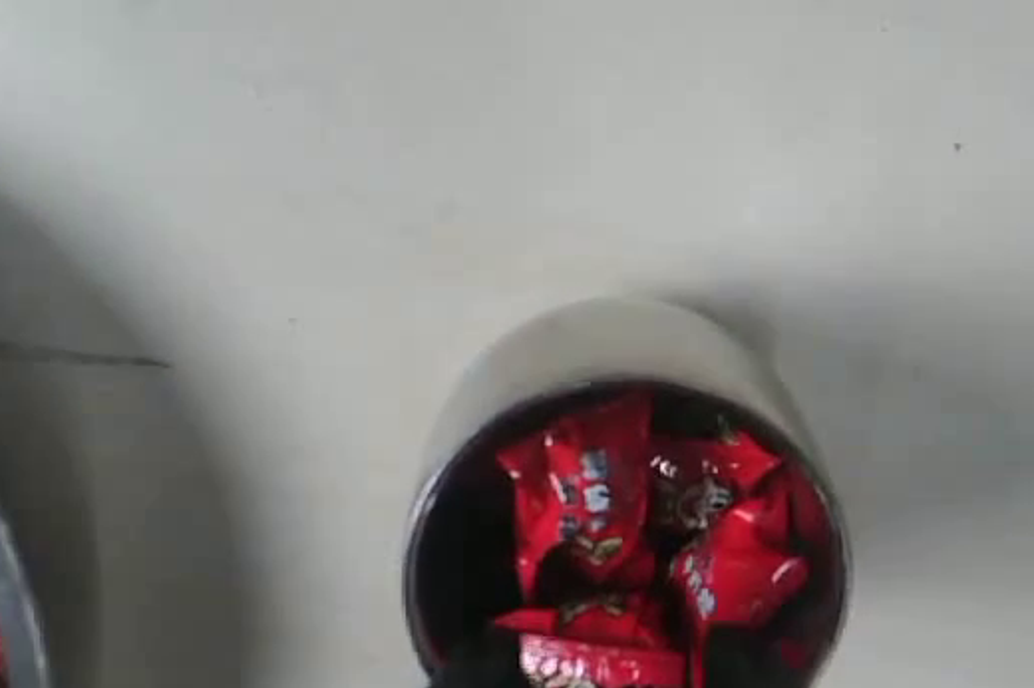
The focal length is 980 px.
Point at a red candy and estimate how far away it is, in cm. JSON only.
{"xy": [579, 476], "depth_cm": 14.8}
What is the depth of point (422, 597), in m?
0.15
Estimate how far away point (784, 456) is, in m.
0.15
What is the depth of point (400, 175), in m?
0.20
